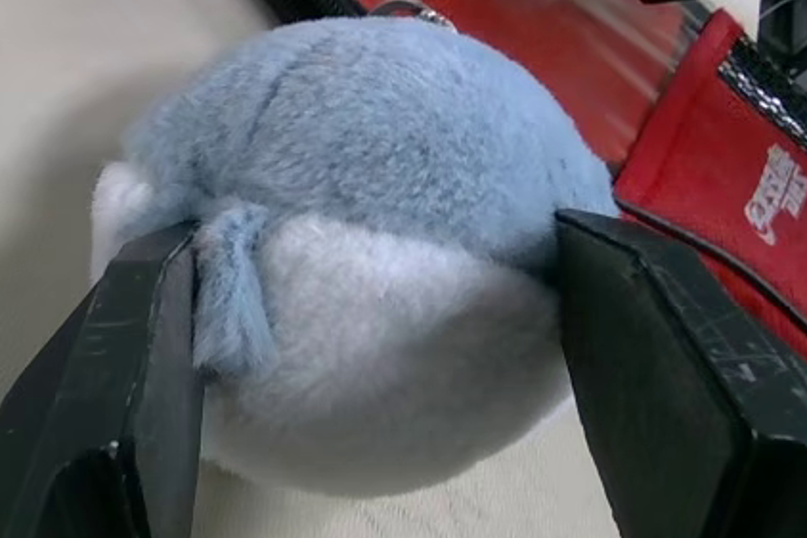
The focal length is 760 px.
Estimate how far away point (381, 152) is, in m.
0.09
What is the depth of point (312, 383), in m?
0.09
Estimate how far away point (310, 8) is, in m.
0.18
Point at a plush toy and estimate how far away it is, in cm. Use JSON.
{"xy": [358, 192], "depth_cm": 8.8}
